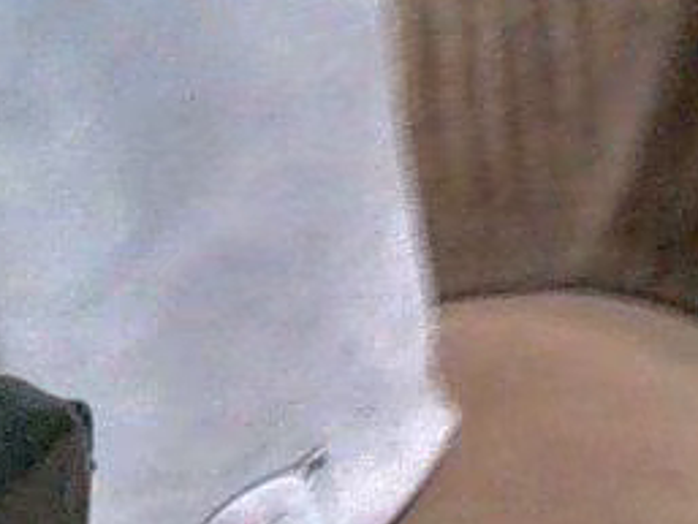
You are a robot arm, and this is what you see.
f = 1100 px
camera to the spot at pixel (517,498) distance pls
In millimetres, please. About 563 mm from the camera.
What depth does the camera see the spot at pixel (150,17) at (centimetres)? I'd say 39 cm.
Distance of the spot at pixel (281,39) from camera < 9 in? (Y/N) N.
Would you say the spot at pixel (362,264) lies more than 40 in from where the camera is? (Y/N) N.
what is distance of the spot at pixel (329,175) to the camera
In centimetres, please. Somewhere near 47 cm.
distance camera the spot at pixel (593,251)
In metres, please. Looks like 0.72 m.
